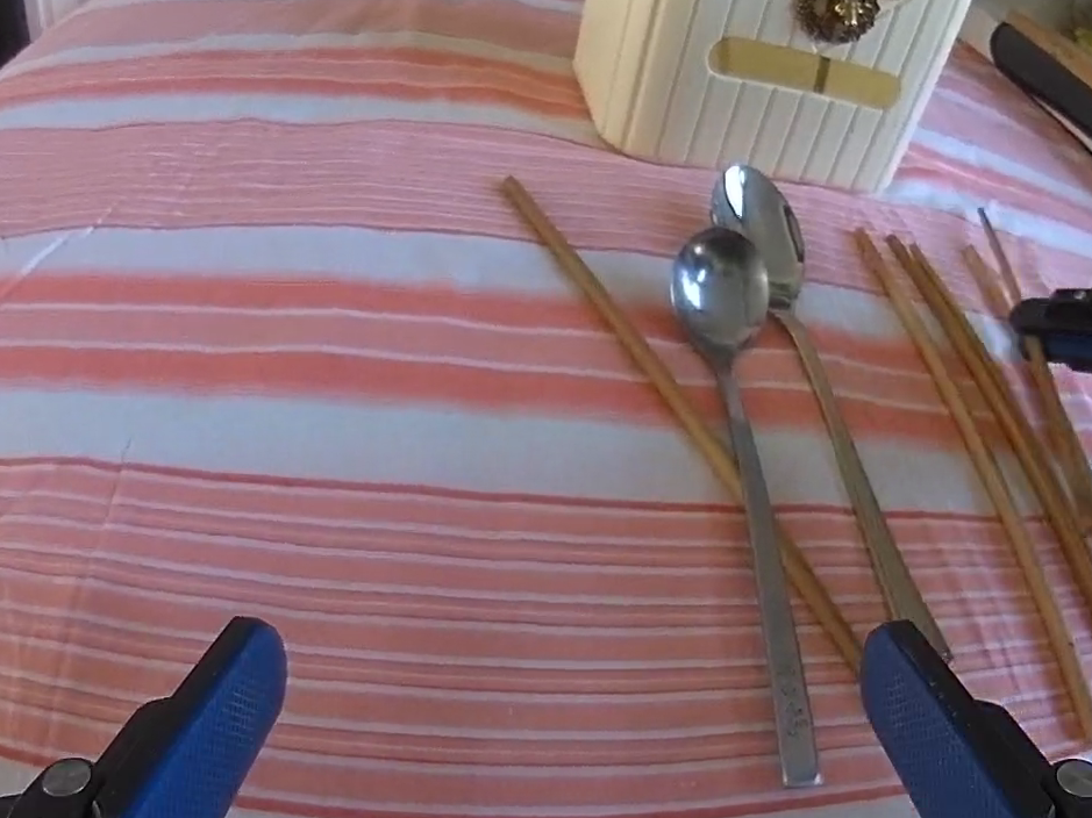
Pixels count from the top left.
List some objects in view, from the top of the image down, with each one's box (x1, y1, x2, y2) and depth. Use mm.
1. silver metal spoon: [711, 165, 951, 659], 260 mm
2. wooden chopstick: [500, 177, 861, 676], 179 mm
3. silver metal spoon: [670, 228, 820, 787], 228 mm

